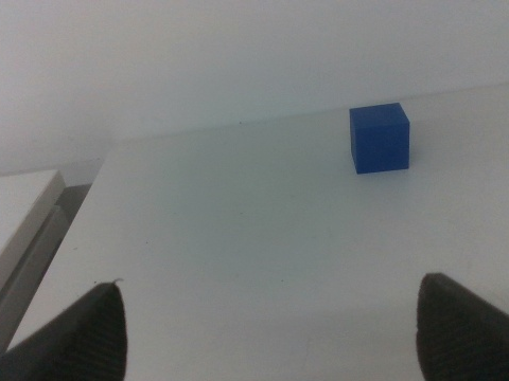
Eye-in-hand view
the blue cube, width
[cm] 5.1 centimeters
